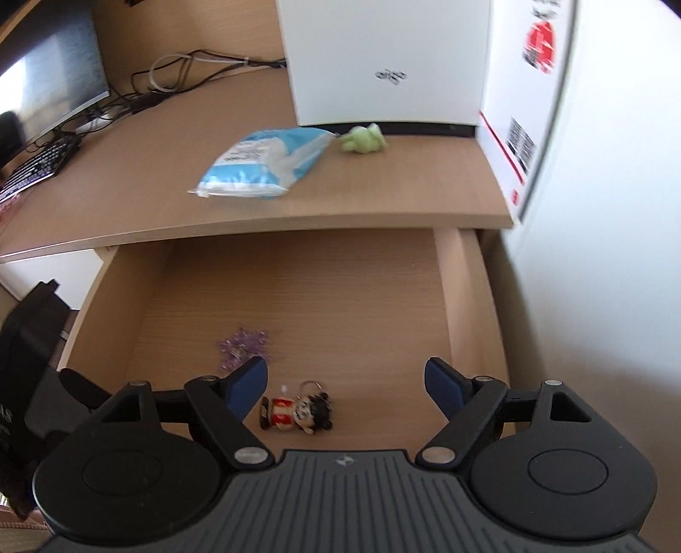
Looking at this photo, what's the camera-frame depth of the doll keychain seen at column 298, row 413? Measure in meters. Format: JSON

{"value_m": 0.282}

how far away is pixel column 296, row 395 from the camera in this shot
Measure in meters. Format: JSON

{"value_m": 0.296}

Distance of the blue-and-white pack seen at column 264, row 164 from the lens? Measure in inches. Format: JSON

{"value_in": 9.7}

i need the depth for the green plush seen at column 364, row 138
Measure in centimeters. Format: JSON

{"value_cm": 29.8}

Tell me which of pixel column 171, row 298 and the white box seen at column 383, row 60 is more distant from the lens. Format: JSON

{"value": "pixel column 171, row 298"}

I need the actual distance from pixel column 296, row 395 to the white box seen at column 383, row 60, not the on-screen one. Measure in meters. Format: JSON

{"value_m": 0.334}

